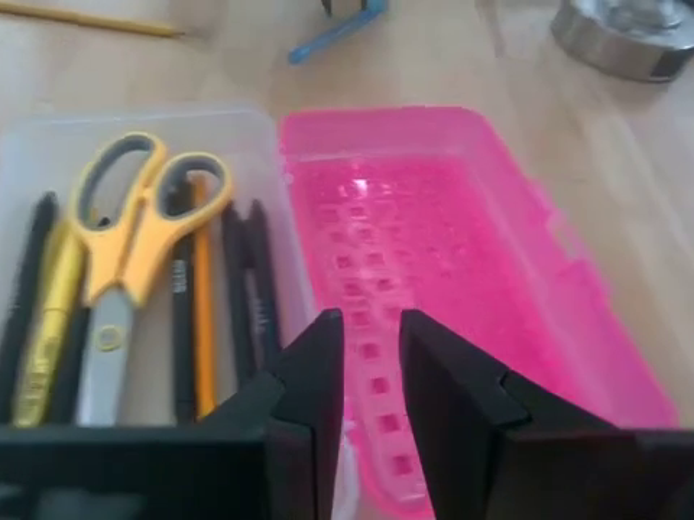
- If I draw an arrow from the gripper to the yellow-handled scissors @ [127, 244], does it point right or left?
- Left.
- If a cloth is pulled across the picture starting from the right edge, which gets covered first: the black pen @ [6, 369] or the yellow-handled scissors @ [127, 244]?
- The yellow-handled scissors.
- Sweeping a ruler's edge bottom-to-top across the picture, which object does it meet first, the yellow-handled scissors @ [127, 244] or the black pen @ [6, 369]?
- The black pen.
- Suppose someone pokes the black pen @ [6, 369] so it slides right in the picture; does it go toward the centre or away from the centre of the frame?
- Toward the centre.
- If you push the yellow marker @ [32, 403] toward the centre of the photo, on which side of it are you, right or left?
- Left.
